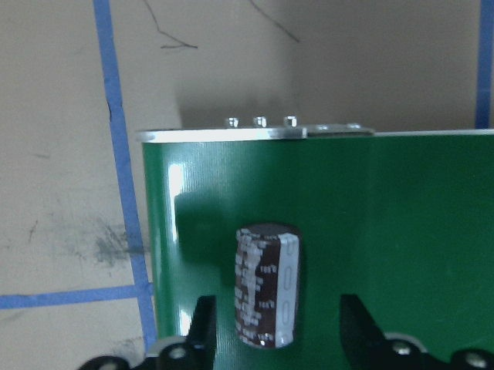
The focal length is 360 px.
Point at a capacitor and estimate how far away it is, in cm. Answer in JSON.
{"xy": [268, 250], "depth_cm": 17.1}
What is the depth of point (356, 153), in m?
0.177
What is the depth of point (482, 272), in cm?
19.6
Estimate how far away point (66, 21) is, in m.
0.225
